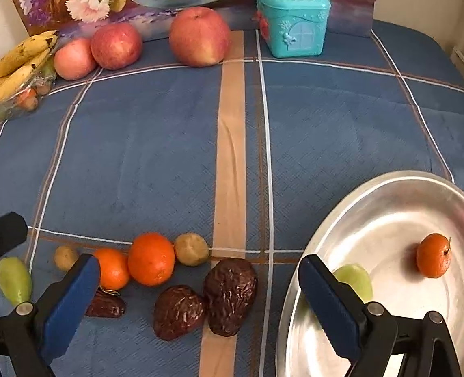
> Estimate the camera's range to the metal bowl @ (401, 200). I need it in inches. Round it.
about 7 inches
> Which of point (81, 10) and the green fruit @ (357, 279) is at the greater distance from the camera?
point (81, 10)
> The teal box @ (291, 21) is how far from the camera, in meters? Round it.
about 0.22 meters
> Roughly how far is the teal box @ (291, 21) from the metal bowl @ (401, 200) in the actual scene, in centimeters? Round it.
about 21 centimeters
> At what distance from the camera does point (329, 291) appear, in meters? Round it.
about 0.09 meters
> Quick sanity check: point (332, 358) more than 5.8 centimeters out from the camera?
yes
